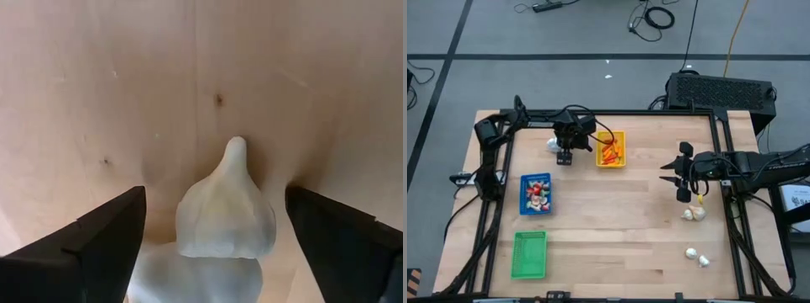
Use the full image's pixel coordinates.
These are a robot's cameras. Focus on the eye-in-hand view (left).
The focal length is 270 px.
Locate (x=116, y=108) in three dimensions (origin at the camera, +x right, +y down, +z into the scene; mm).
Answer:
(-28, -14, 90)

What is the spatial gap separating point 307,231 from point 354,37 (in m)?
0.063

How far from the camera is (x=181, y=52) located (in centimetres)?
7.8

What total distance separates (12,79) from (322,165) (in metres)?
0.108

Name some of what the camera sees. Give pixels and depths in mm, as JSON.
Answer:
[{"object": "whitish garlic bulb", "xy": [226, 216], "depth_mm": 85}]

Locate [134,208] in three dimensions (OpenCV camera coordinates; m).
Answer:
(-0.022, 0.018, 0.086)

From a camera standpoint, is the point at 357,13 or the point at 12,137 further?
the point at 12,137

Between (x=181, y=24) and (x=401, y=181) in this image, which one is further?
(x=401, y=181)

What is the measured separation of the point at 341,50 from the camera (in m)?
0.074

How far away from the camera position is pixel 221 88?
0.083 meters

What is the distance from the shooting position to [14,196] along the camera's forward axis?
118mm

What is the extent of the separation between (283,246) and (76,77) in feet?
0.340

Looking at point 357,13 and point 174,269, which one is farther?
point 174,269

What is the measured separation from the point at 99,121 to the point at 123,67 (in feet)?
0.071

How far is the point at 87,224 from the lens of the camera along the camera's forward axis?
7.0 cm

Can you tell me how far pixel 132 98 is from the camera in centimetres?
8.7

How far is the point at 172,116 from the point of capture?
3.51 inches

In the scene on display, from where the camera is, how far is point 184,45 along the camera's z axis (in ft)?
0.253
